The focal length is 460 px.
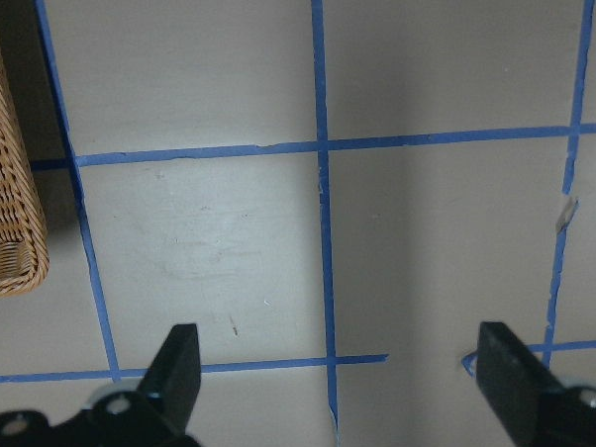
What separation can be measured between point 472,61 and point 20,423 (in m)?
0.430

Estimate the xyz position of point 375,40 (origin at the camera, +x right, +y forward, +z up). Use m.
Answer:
(0.069, 0.411, 0.164)

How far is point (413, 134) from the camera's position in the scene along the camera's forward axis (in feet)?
1.433

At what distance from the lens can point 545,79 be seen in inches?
16.57

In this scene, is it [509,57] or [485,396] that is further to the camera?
[509,57]

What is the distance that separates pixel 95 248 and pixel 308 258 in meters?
0.216

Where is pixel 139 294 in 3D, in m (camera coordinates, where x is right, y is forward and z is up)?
(-0.166, 0.488, -0.074)

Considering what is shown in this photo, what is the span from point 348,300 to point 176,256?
185mm

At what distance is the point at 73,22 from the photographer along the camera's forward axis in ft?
1.329

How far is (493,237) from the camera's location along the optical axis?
0.470 metres

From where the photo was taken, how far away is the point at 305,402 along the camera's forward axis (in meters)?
0.532

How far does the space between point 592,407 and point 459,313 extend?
423 millimetres

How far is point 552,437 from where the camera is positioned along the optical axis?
0.269ft

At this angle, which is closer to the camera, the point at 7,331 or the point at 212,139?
the point at 212,139

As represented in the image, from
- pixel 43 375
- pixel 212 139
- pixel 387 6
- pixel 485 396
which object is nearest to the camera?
pixel 485 396

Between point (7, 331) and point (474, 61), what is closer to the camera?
point (474, 61)

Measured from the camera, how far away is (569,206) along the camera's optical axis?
459 millimetres

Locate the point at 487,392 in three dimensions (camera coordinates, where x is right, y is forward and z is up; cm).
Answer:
(5.6, 13.6, -5.0)

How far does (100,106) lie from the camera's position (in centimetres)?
42.8

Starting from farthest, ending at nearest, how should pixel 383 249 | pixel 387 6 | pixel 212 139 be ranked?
pixel 383 249 > pixel 212 139 > pixel 387 6

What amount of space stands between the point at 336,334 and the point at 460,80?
0.941 ft

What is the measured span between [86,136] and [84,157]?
20 mm

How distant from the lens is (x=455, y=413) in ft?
1.766
